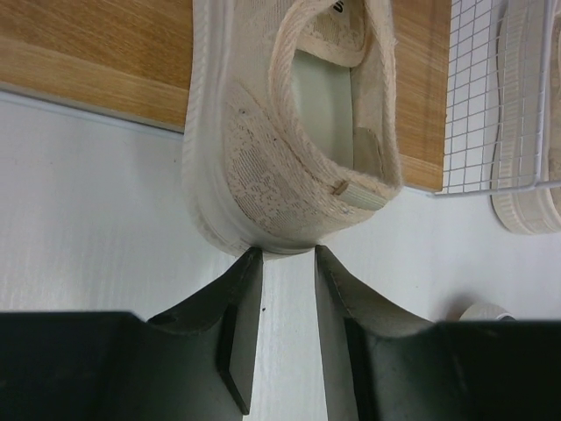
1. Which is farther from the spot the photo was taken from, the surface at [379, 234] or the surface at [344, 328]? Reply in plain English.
The surface at [379, 234] lies farther out.
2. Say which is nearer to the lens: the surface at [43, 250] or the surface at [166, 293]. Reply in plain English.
The surface at [43, 250] is nearer.
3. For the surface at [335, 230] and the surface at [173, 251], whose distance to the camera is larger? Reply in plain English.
It's the surface at [173, 251].
